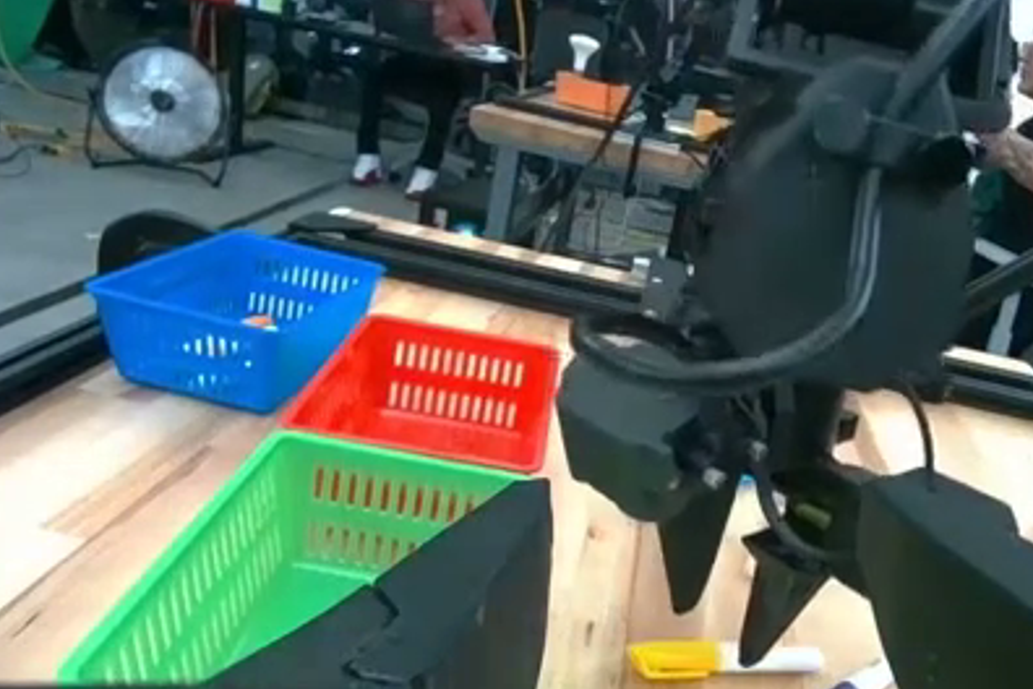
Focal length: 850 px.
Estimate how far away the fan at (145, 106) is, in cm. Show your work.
Physical size ≈ 53.7 cm
Endpoints: (91, 98), (225, 119)
Size in the image = √((225 − 91)² + (119 − 98)²) = 136 px
Depth = focal length × physical size ÷ size in the image = 850 × 53.7 ÷ 136 = 335.6 cm
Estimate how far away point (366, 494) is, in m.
0.353
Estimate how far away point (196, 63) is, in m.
3.444
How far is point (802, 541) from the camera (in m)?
0.282
